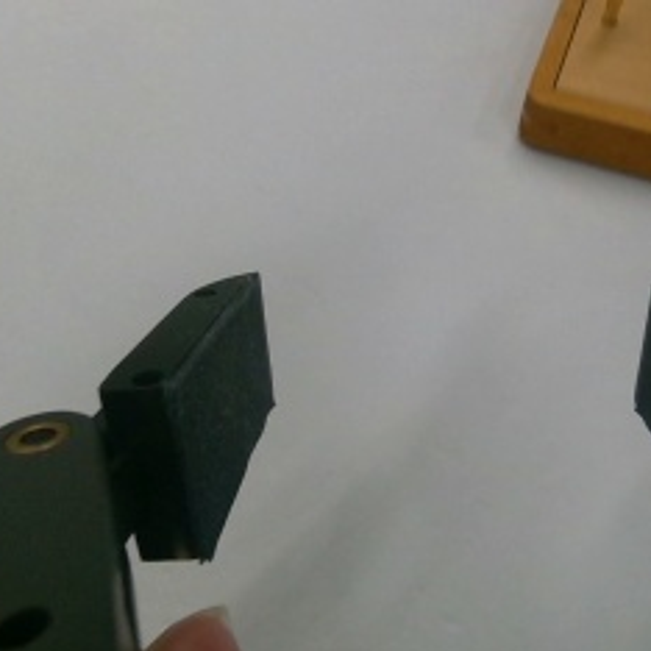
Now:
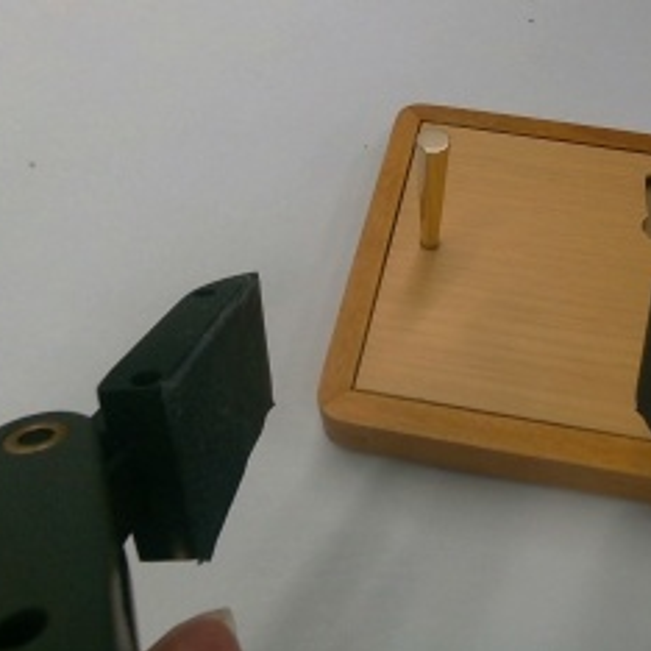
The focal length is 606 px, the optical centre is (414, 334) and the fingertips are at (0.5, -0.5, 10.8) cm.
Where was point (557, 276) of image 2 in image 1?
out of view
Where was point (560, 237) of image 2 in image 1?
out of view
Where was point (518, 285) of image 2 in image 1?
out of view
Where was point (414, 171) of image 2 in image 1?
out of view
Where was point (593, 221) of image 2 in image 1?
out of view
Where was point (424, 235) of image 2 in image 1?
[606, 12]
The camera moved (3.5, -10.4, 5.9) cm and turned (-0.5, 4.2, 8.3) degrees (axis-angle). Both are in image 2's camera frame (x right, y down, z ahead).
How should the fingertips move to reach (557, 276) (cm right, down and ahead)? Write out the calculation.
In image 1: out of view, so can't triangulate
Depth by eye ≈ 16.9 cm
Right of the camera = (x − centre x) × depth / focal length = (557 − 414) × 16.9 / 606 = 4.0 cm
Down from the camera = (y − centre y) × depth / focal length = (276 − 334) × 16.9 / 606 = -1.6 cm
Offset = (right, down, depth) − fingertips = (4.0, -1.6, 16.9) − (0.5, -0.5, 10.8) = (3.5, -1.1, 6.1) cm
If I closed now, would that point be between the fingertips? no
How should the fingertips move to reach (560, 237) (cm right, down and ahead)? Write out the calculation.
In image 1: out of view, so can't triangulate
Depth by eye ≈ 17.7 cm
Right of the camera = (x − centre x) × depth / focal length = (560 − 414) × 17.7 / 606 = 4.3 cm
Down from the camera = (y − centre y) × depth / focal length = (237 − 334) × 17.7 / 606 = -2.8 cm
Offset = (right, down, depth) − fingertips = (4.3, -2.8, 17.7) − (0.5, -0.5, 10.8) = (3.8, -2.3, 6.9) cm
If I closed now, would that point be between the fingertips? no
